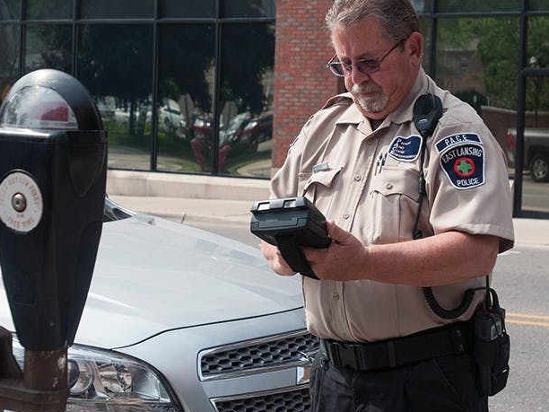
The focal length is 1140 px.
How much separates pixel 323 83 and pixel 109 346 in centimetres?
1432

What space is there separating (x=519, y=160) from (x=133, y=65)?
274 inches

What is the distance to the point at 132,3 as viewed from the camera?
64.0 feet

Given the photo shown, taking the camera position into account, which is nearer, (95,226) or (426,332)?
(95,226)

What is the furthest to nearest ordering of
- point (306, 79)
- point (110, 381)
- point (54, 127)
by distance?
point (306, 79) > point (110, 381) > point (54, 127)

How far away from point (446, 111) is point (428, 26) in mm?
14722

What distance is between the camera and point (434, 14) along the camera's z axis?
17174mm

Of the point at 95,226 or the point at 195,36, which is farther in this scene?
the point at 195,36

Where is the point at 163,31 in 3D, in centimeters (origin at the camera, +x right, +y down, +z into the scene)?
(-188, -296, 1931)

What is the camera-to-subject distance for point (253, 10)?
18.4 meters

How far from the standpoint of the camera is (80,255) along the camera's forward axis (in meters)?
2.36

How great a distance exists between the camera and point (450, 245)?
9.02ft

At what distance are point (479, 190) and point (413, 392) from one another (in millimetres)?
533

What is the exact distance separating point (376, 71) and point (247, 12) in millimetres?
15814

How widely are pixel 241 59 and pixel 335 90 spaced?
1.93 m

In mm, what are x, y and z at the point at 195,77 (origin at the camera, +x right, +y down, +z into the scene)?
(-1336, -2159, 19121)

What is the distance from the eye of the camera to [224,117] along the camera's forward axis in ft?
62.1

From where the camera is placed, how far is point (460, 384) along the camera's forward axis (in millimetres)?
2898

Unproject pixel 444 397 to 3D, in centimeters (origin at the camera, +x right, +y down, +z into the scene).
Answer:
(43, 48, 286)

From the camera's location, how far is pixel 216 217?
16.5 m

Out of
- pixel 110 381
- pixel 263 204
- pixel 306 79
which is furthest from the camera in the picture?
pixel 306 79

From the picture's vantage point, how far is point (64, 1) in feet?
66.5
